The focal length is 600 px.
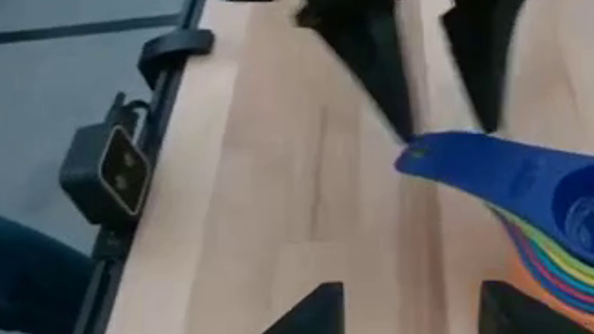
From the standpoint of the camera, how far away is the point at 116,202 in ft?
1.171

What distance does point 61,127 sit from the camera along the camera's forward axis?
1928 mm

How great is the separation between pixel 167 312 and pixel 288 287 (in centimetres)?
6.9

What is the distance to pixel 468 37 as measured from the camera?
0.989 feet

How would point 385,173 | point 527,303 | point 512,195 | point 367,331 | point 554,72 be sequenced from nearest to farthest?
1. point 527,303
2. point 512,195
3. point 367,331
4. point 385,173
5. point 554,72

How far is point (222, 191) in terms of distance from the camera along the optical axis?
1.253 ft

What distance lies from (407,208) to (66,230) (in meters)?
1.449

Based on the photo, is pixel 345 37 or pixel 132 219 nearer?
pixel 345 37

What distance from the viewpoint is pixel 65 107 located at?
1999 mm

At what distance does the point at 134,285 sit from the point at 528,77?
0.284m

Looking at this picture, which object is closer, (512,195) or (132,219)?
(512,195)

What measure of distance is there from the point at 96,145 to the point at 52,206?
145.7 cm

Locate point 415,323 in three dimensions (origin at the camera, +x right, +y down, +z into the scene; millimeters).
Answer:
(60, 80, 293)

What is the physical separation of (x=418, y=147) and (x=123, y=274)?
190 millimetres

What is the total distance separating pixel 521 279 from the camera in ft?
0.960

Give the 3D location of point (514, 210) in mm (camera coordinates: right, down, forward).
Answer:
(90, 18, 239)

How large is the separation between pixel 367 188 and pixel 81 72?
1943 mm

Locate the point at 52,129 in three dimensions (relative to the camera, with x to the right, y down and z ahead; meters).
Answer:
(-0.756, -0.113, 1.932)

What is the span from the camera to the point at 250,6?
20.46 inches

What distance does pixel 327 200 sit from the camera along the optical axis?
1.178 feet

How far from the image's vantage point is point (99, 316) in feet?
1.119

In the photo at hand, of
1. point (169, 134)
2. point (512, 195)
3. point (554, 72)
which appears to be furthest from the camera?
point (169, 134)

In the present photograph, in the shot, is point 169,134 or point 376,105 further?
point 169,134
